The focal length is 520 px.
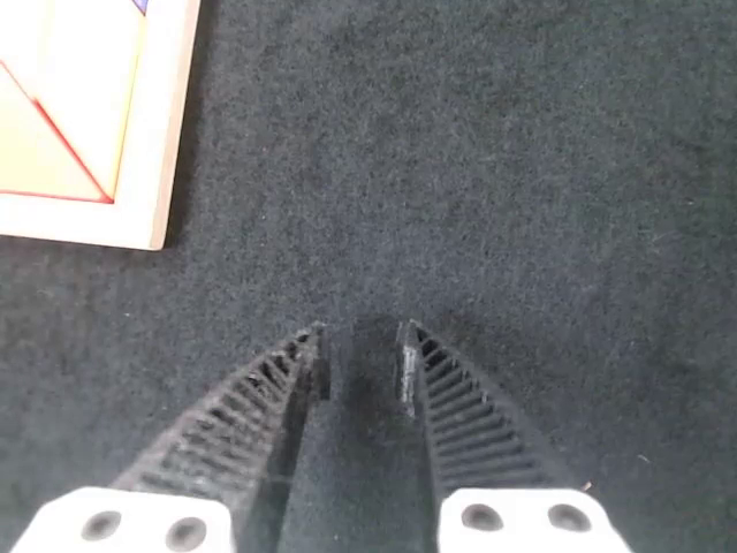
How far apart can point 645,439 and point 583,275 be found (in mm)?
42

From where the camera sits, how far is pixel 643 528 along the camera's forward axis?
0.413ft

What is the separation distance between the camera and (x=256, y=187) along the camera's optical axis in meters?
0.136

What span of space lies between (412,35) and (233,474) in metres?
0.115

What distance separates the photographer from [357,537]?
0.426 ft

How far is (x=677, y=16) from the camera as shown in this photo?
0.136 metres

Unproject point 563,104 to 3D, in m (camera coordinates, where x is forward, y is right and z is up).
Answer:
(0.135, 0.052, 0.042)

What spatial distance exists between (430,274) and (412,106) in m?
0.044

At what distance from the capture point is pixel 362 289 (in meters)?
0.134

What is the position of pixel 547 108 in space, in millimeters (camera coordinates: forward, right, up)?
(135, 48, 41)

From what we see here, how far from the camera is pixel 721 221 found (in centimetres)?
13.1

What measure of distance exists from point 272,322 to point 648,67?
11.7cm

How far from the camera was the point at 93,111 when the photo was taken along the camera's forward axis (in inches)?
5.27

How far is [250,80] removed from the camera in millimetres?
139

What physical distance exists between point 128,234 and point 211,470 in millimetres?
75

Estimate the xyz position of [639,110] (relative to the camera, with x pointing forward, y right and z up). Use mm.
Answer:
(135, 71, 41)

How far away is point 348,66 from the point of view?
0.138 metres

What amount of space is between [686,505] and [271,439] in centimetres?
10.5
